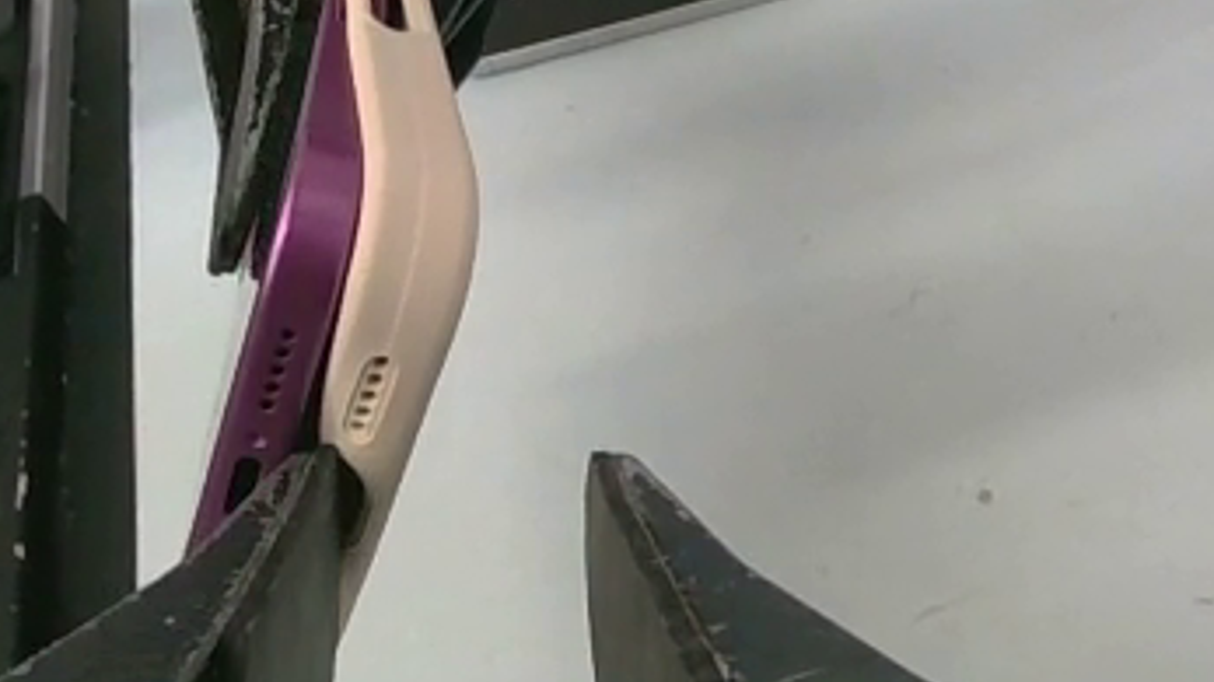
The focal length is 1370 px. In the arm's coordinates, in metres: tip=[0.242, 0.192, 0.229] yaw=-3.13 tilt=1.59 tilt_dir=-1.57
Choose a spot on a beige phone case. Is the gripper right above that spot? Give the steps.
Beige phone case: at (376, 400)
Going straight down, the gripper lands at: (462, 477)
Offset right in the picture ≈ -0.003 m
Offset up in the picture ≈ -0.002 m
Picture right, in the arm's axes = (cos(yaw), sin(yaw)) = (cos(-3.13), sin(-3.13)) = (-1.000, -0.012)
Picture up, in the arm's axes = (-sin(yaw), cos(yaw)) = (0.012, -1.000)
Move = offset right × picture right + offset up × picture up = -0.003 × (-1.000, -0.012) + (-0.002) × (0.012, -1.000) = (0.003, 0.002) m
Goal = tip + move = (0.242, 0.192) + (0.003, 0.002) = (0.245, 0.194) m
Length of the move = √(0.003² + 0.002²) = 0.004 m
Lined up (within 0.02 m)? 0.004 < 0.02, so yes
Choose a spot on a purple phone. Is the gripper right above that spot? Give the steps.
Purple phone: at (267, 421)
Going straight down, the gripper lands at: (462, 477)
Offset right in the picture ≈ -0.015 m
Offset up in the picture ≈ -0.002 m
Picture right, in the arm's axes = (cos(yaw), sin(yaw)) = (cos(-3.13), sin(-3.13)) = (-1.000, -0.012)
Picture up, in the arm's axes = (-sin(yaw), cos(yaw)) = (0.012, -1.000)
Move = offset right × picture right + offset up × picture up = -0.015 × (-1.000, -0.012) + (-0.002) × (0.012, -1.000) = (0.015, 0.002) m
Goal = tip + move = (0.242, 0.192) + (0.015, 0.002) = (0.257, 0.194) m
Length of the move = √(0.015² + 0.002²) = 0.015 m
Lined up (within 0.02 m)? 0.015 < 0.02, so yes
